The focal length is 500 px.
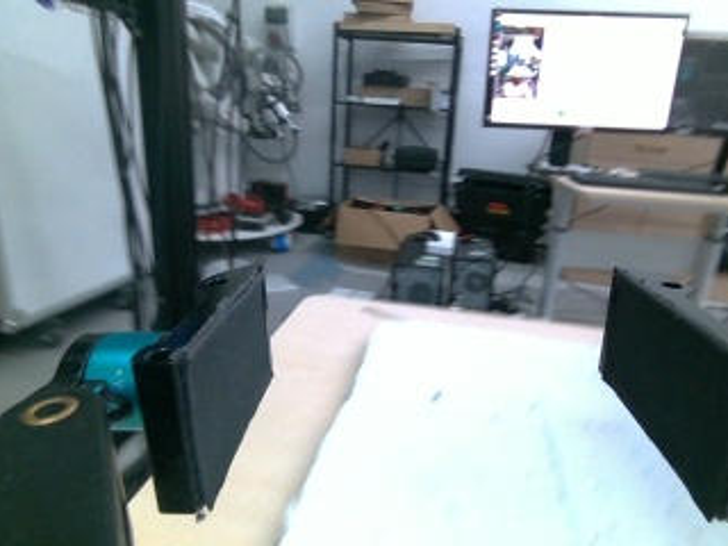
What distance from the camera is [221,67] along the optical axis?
8.555ft

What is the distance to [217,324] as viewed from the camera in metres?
0.08

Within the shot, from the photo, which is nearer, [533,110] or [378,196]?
[533,110]

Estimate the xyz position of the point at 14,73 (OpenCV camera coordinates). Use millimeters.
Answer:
(-1055, -604, 1541)

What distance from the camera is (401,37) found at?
2741mm

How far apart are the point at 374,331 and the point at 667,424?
0.37 meters

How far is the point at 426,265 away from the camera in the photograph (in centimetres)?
156.2

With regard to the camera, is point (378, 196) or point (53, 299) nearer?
point (53, 299)

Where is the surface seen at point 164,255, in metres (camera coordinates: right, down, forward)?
(-0.462, -0.040, 1.173)

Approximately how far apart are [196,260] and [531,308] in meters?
1.45

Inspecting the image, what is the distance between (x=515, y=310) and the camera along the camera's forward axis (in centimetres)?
209.2

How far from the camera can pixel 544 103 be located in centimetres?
160.8

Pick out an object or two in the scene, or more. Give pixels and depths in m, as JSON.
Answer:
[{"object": "lit monitor", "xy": [585, 71], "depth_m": 1.558}]

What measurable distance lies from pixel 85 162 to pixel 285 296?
90.9cm

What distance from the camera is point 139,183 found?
1081mm

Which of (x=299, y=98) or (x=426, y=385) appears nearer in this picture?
(x=426, y=385)

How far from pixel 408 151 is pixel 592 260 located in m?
1.49

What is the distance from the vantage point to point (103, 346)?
81 millimetres
